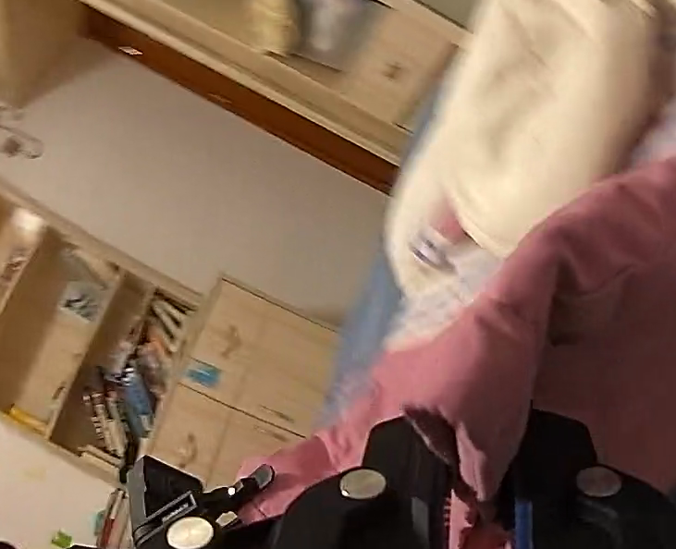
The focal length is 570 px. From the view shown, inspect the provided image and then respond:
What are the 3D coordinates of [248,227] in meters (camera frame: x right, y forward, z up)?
(-0.393, 2.458, 0.195)

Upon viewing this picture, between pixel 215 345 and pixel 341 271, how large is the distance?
0.830 meters

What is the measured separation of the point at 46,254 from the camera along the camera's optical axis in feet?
7.281

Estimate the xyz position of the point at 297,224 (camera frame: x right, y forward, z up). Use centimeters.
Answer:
(-18.3, 252.9, 21.9)

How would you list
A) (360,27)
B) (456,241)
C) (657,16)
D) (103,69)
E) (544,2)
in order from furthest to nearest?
(103,69) > (360,27) > (456,241) > (544,2) > (657,16)

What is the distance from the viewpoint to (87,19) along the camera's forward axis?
2515 millimetres

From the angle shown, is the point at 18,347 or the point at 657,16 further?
the point at 18,347

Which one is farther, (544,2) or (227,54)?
(227,54)

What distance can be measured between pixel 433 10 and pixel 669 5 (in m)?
1.081

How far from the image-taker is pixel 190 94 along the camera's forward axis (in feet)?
8.601

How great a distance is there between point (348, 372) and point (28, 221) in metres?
2.000

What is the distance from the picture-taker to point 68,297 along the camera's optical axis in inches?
86.86

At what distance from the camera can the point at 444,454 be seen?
8.9 cm

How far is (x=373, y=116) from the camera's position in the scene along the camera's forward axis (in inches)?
68.16

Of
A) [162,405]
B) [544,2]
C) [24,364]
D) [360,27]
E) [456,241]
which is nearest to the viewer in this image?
[544,2]

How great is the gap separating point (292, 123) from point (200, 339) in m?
1.181

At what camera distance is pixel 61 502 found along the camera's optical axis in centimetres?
181.3

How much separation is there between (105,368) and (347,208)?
1.297 meters

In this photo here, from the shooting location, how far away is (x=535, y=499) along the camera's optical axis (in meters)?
0.078

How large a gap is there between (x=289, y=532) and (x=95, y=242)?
2.391 m

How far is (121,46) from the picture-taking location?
100.95 inches

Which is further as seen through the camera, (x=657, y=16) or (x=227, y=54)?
(x=227, y=54)

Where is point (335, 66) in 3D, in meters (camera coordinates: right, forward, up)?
(-0.026, 1.646, 0.622)
